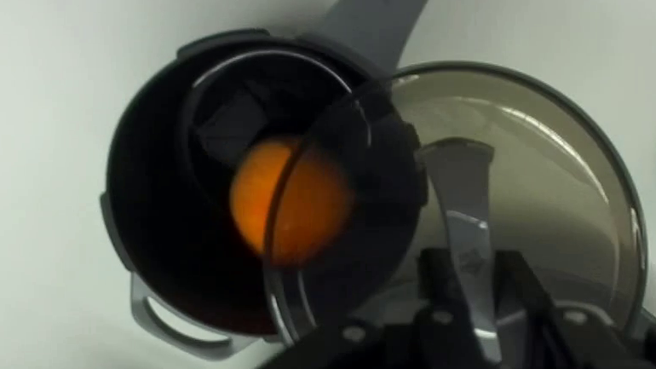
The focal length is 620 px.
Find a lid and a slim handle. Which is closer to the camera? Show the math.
Lid: pixel (561, 212), depth ≈ 18.5 cm
Slim handle: pixel (369, 23), depth ≈ 28.8 cm
Comparison: 18.5 < 28.8
Closer to the camera: lid
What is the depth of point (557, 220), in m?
0.18
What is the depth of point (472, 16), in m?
0.29
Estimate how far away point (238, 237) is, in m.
0.29
